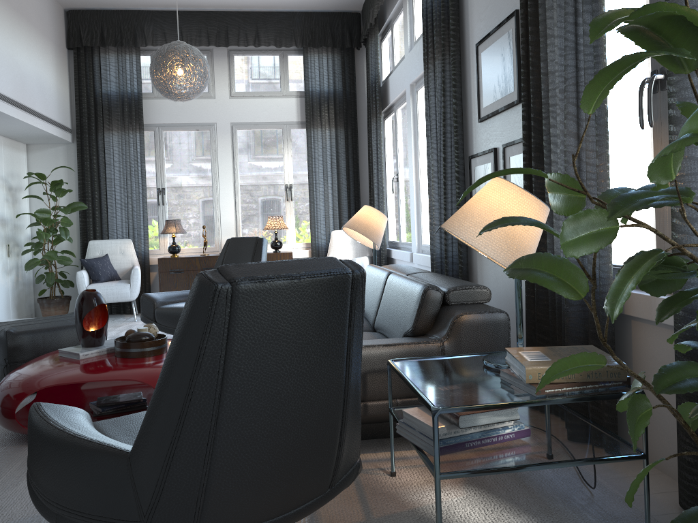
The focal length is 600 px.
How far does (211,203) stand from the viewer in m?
6.84

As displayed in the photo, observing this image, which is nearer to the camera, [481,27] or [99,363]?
[99,363]

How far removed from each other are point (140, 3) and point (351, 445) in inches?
243

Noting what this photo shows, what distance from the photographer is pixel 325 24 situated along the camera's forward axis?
6.79m

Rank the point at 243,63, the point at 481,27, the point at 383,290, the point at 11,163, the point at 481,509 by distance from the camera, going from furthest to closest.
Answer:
the point at 243,63 → the point at 11,163 → the point at 481,27 → the point at 383,290 → the point at 481,509

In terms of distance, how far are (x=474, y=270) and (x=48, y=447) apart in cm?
287

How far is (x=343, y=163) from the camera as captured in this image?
689 cm

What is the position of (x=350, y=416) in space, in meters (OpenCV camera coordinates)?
(0.00, 0.42, 1.40)

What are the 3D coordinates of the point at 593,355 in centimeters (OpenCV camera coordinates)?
(46, 22, 113)

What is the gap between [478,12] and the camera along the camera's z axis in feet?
11.8

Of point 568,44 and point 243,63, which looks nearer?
point 568,44

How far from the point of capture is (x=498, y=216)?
6.04 feet

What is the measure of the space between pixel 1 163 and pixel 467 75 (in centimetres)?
465

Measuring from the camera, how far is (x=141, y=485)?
4.01 ft

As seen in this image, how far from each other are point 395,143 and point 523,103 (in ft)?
11.7

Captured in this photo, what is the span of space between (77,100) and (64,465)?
5958 millimetres

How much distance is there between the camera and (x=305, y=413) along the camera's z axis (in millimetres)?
1295

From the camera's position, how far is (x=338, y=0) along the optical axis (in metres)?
6.52

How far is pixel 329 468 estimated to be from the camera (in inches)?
55.4

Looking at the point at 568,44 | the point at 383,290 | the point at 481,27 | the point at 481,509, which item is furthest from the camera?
the point at 481,27

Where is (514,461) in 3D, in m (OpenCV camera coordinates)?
(0.44, 0.60, 1.60)

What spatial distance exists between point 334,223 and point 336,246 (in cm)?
29

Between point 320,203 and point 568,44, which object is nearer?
point 568,44
